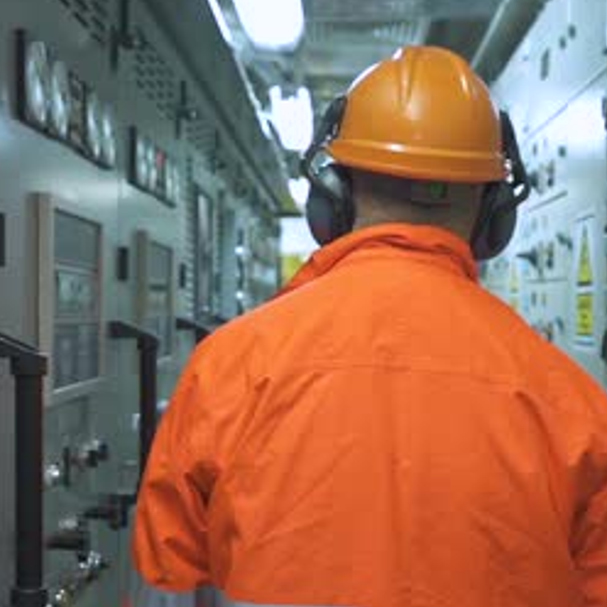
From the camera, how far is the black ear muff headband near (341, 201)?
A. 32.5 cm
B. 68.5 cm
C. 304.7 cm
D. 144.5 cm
D
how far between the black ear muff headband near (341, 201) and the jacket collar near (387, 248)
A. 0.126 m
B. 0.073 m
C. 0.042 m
A
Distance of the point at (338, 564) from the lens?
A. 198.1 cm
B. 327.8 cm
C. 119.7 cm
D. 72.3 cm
C
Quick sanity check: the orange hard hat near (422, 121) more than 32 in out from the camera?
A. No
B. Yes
B
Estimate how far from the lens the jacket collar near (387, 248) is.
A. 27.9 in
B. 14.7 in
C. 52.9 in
C
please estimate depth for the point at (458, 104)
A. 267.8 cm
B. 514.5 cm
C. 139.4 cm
C
